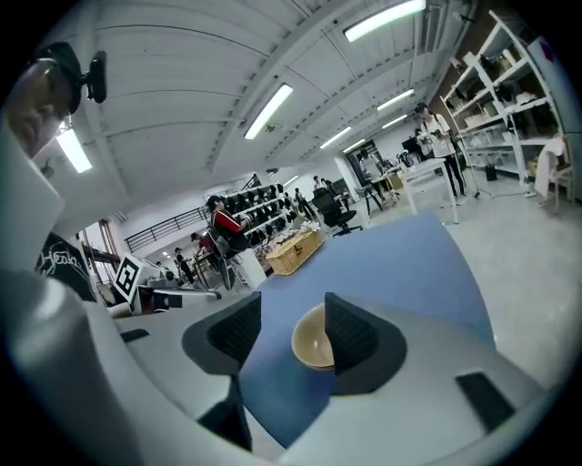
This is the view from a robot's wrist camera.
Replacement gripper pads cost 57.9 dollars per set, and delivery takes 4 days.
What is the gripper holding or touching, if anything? A light tan, bowl-like item is between or just beyond the gripper's jaws, but it's hard to tell whether they are touching it.
Identify the one closer to the camera: the spot at (245, 160) or the basket @ (294, 251). basket @ (294, 251)
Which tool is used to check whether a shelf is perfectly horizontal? A spirit level
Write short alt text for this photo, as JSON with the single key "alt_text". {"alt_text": "Fisheye view from a gripper over a blue surface in a bright workshop, with people and shelves in the background"}
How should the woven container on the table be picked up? With both hands, keeping it level.
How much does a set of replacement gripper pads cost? 57.9 dollars
